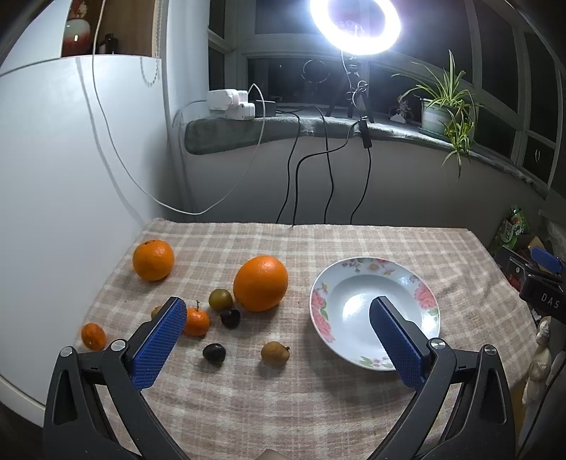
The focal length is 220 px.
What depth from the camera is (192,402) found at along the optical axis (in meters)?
0.165

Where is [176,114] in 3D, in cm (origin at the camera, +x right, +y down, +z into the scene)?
(-27.8, -32.8, 47.8)

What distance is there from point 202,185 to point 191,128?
0.530 ft

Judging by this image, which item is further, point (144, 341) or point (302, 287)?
point (302, 287)

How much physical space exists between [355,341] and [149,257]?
307mm

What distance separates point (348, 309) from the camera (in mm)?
267

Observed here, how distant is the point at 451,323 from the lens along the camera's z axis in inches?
8.90

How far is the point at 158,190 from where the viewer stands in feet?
1.551

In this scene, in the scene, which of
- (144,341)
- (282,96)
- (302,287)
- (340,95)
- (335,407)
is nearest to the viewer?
(144,341)

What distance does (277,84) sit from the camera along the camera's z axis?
102.4 cm

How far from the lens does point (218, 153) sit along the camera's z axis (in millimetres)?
503

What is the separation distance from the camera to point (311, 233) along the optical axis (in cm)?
41.5

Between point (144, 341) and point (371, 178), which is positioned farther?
point (371, 178)

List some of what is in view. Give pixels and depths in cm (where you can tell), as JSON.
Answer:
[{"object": "white floral plate", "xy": [368, 279], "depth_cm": 29.7}, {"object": "greenish fruit", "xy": [220, 299], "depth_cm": 26.4}, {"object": "ring light", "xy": [353, 25]}, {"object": "potted plant", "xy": [442, 105]}, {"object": "white cabinet", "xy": [53, 159]}, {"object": "brown lychee", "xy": [274, 352], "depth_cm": 20.3}]

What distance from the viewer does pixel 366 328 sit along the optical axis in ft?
0.794

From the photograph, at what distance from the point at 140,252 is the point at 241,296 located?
0.584 ft

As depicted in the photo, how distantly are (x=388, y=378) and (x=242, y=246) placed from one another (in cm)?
30.7

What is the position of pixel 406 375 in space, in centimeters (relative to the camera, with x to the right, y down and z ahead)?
(4.9, 5.4, 6.0)
